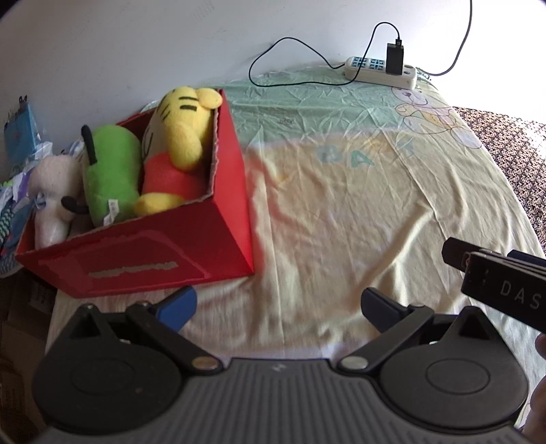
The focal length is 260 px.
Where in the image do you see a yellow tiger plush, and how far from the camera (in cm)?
(181, 133), 19.2 cm

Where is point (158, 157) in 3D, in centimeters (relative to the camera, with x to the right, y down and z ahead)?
(-11.7, -6.6, 21.5)

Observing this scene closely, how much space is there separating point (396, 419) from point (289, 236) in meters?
0.258

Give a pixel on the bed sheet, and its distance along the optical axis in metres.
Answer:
[341,211], 0.302 metres

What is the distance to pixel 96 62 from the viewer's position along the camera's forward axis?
44.3 centimetres

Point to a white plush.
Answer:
(51, 191)

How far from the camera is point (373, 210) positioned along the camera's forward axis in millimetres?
297

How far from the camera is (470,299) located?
0.212 meters

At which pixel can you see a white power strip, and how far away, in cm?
(378, 70), 45.2 cm

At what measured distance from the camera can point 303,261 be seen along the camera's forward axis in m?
0.273

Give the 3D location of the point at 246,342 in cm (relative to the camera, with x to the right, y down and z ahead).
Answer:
(-3.5, 11.3, 23.1)

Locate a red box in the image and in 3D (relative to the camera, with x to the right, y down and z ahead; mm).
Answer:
[218, 225], at (-49, -2, 192)

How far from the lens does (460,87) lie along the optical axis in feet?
1.838

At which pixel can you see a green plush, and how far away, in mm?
[109,170], 192 mm

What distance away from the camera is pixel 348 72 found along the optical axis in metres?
0.486

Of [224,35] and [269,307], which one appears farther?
[224,35]

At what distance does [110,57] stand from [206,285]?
66.6 cm

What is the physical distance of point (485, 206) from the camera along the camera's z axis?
272 mm

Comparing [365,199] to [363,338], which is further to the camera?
[365,199]

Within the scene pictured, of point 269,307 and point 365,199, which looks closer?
point 269,307

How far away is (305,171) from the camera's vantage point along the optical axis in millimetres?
349

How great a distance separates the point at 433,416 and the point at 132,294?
1.071ft

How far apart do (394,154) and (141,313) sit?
0.375 m
